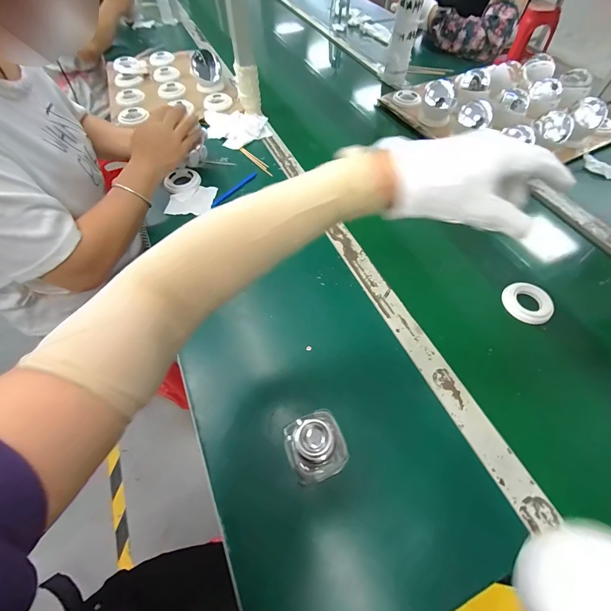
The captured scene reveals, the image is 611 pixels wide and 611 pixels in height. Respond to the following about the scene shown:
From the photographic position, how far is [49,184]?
47.7 centimetres

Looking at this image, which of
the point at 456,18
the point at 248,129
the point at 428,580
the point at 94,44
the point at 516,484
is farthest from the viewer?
the point at 94,44

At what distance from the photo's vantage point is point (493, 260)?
0.868m

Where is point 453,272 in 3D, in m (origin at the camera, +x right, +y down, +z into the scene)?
(0.459, -0.101, 0.938)

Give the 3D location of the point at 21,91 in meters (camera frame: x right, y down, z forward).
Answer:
(-0.484, -0.365, 0.515)

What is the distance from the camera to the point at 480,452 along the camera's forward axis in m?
0.364

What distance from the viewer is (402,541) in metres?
0.424

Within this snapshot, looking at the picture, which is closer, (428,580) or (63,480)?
(63,480)

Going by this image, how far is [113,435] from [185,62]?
1194mm

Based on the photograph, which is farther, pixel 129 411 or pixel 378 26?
pixel 378 26

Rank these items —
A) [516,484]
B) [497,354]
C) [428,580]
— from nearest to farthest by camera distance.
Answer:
[516,484] → [428,580] → [497,354]

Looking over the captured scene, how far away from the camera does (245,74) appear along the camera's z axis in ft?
2.342

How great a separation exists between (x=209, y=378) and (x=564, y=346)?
910 mm

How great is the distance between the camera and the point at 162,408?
107.4 cm

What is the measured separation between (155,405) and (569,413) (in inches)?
47.20

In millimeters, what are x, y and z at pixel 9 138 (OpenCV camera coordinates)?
(-404, -228, 413)

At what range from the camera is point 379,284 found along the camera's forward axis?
0.498 meters

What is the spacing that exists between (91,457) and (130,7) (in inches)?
67.85

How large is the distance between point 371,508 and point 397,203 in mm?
451

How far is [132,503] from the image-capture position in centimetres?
101.7

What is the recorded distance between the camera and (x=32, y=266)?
416 millimetres

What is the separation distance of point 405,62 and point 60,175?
0.934m
